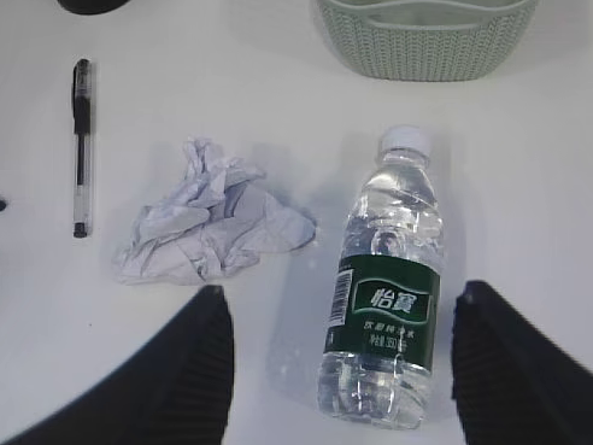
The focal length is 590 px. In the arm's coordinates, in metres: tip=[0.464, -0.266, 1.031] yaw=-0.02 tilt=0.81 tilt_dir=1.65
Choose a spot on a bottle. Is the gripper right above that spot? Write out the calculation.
Bottle: pixel (379, 352)
Spot straight below the gripper: (372, 366)
Error right in the picture: about 0.004 m
Error up in the picture: about 0.006 m
Picture right, in the arm's axes = (cos(yaw), sin(yaw)) = (cos(-0.02), sin(-0.02)) = (1.000, -0.020)
Picture up, in the arm's axes = (-sin(yaw), cos(yaw)) = (0.020, 1.000)
Move = error right * picture right + error up * picture up = 0.004 * (1.000, -0.020) + 0.006 * (0.020, 1.000) = (0.004, 0.006) m
Target = tip + move = (0.464, -0.266) + (0.004, 0.006) = (0.468, -0.260) m
Length of the move = sqrt(0.004^2 + 0.006^2) = 0.007 m
Lined up (within 0.02 m)? 0.007 < 0.02, so yes
